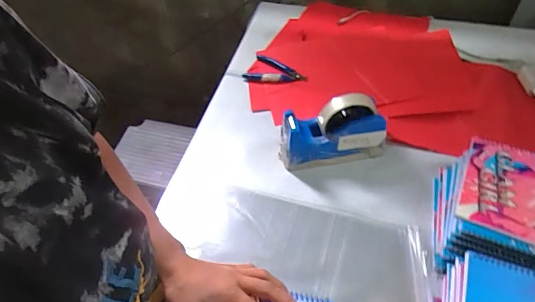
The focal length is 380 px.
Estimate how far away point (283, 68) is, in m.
0.761
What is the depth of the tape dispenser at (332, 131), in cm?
59.6
